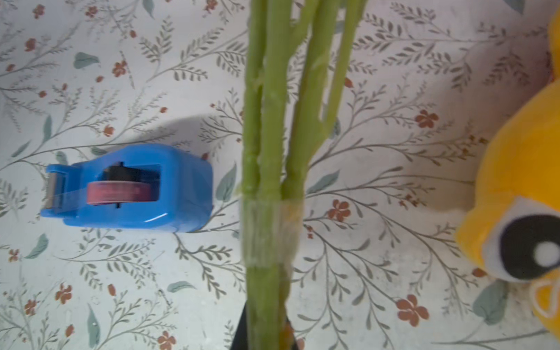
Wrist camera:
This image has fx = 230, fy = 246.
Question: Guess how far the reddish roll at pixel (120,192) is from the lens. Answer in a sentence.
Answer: Along the camera's viewing axis, the reddish roll at pixel (120,192) is 14.2 cm out.

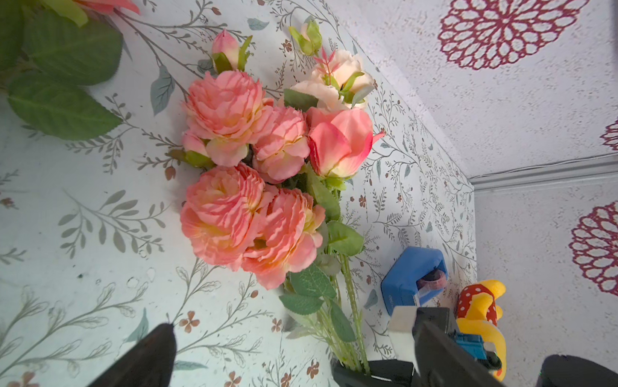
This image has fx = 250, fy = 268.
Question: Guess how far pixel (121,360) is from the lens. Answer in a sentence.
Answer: Along the camera's viewing axis, pixel (121,360) is 6.8 cm out.

